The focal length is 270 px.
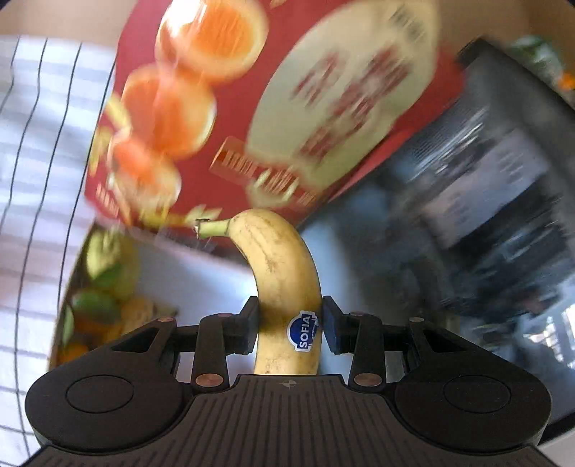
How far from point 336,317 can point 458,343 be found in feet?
0.171

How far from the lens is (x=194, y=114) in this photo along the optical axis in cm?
17.5

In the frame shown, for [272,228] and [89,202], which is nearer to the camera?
[272,228]

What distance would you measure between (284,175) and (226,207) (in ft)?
0.200

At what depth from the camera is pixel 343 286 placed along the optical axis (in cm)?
30.1

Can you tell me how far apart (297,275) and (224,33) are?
162mm

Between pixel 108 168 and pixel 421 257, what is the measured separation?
34.7cm

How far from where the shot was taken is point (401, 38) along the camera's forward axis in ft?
0.500

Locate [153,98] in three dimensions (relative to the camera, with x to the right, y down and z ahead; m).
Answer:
(-0.101, -0.104, 0.165)

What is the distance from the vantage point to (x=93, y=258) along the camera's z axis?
175 mm

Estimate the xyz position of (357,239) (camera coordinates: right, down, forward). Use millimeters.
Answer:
(90, 3, 340)

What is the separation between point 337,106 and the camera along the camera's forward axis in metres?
0.185

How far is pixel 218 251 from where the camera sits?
27.8cm

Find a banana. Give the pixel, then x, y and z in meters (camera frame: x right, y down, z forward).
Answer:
(284, 280), at (-0.002, 0.022, 0.135)

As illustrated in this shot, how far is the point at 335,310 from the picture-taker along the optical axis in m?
0.117

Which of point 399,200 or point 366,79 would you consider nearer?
point 366,79

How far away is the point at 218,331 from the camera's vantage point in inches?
3.42

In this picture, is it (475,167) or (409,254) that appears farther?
(409,254)
